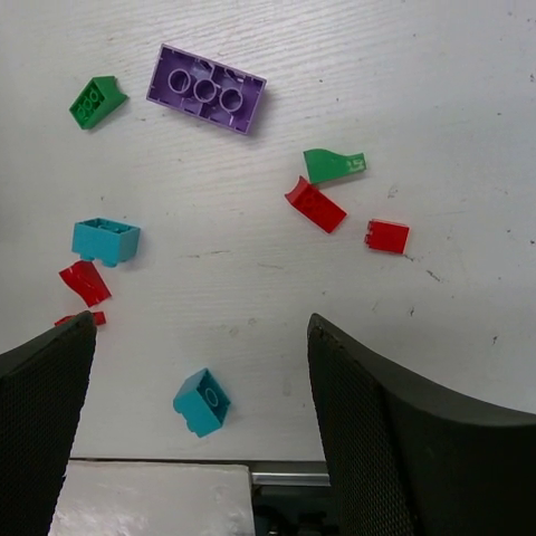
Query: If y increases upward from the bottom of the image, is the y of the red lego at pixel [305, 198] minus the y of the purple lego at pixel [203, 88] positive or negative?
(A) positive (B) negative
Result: B
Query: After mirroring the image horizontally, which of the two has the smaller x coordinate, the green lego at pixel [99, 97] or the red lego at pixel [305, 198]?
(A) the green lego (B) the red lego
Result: B
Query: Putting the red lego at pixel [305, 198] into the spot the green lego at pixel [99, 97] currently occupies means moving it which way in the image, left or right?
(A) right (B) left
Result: B
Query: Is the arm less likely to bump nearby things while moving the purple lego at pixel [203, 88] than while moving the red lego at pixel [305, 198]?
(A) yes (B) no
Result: B
